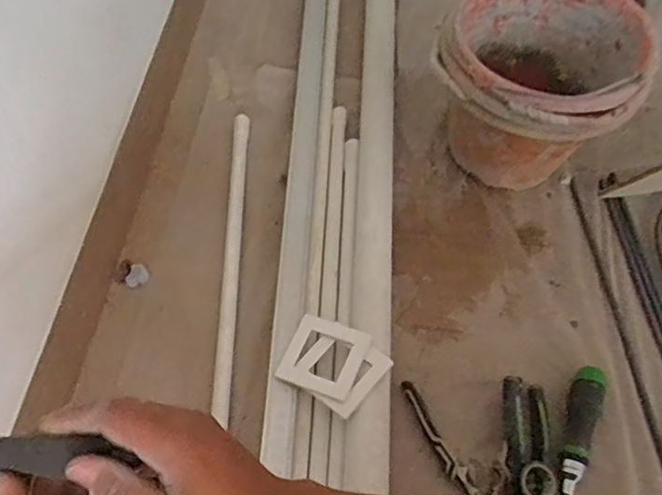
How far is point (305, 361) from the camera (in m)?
0.65
